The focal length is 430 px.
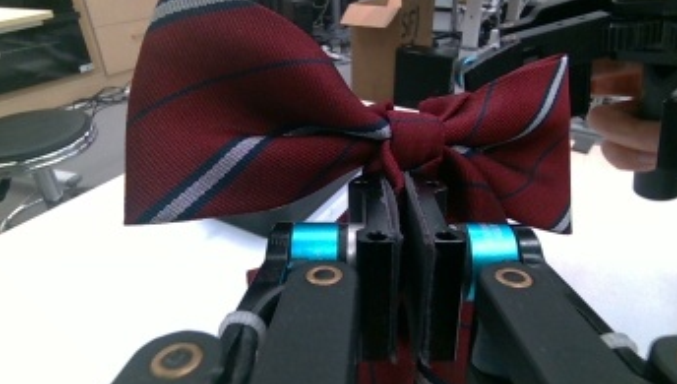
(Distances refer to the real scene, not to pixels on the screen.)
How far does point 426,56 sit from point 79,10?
189.6cm

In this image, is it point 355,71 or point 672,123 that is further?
point 355,71

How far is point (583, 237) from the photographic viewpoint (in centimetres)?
35.5

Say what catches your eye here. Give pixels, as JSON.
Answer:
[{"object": "bow tie", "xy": [231, 121]}]

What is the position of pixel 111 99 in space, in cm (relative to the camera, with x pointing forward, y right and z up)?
(252.4, -132.5, 54.1)

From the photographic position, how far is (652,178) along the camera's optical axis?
0.22 meters

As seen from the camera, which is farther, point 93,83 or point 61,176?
point 93,83

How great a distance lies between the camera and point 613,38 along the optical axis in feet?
0.60

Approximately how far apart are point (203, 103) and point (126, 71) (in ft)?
9.73

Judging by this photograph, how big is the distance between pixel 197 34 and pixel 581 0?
0.638ft

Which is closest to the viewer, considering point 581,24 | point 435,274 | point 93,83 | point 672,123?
point 435,274

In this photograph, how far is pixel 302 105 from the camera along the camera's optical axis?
0.09 meters

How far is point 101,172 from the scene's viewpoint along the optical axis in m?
1.80

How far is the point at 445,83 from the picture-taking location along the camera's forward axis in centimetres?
199.0

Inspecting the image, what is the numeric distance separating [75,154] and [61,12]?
1.68 m

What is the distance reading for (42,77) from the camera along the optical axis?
2338mm

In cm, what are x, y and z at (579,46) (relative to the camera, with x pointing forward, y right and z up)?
(18.6, 10.8, 6.5)

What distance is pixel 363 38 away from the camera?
213.1cm
